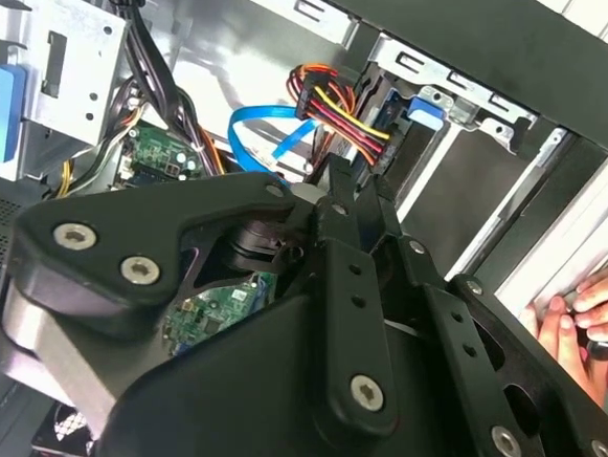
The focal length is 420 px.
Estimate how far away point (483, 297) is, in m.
0.119
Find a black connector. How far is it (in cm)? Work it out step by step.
Pixel: (314, 80)
Endpoints: (302, 119), (320, 72)
Span in the image = √((320 − 302)² + (119 − 72)²) = 50 px
Real span ≈ 2.5 cm
Distance from the camera = focal length × real span ÷ span in the image = 420 × 2.5 ÷ 50 = 21.0 cm
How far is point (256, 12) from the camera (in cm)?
32.0
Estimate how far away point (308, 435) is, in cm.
6.2
